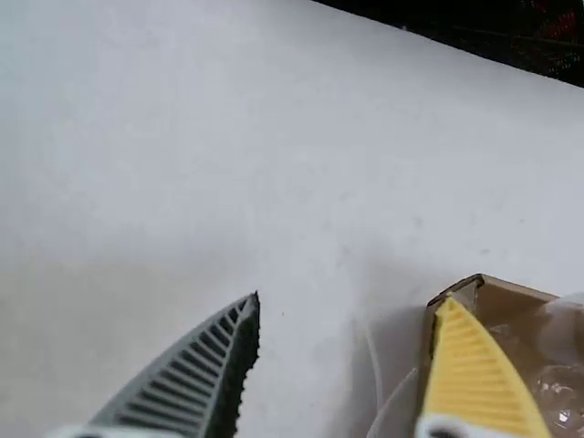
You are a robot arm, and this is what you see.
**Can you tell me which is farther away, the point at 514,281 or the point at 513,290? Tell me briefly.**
It would be the point at 514,281.

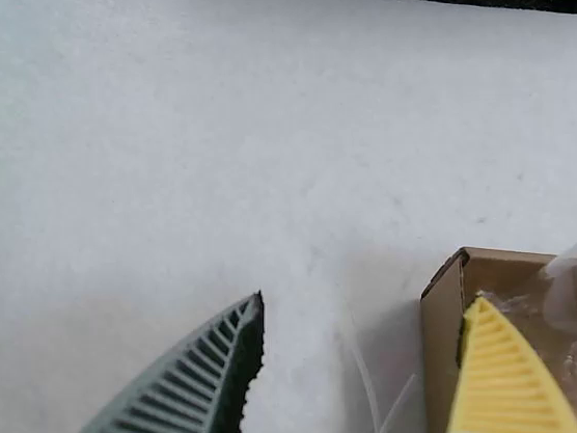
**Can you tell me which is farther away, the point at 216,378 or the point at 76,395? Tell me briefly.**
It would be the point at 76,395.

